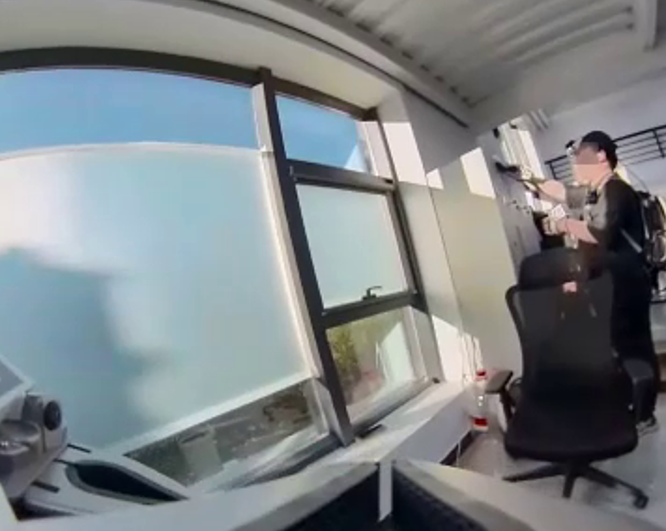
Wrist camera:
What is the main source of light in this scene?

Bright daylight is coming in through the windows.

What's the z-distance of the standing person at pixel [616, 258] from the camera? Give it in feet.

3.0ft

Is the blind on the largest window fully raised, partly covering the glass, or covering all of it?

Partly covering the glass

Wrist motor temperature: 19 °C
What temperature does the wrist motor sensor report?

19 °C

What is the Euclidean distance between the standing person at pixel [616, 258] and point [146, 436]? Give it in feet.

7.0ft

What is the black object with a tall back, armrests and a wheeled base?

It is an office chair.

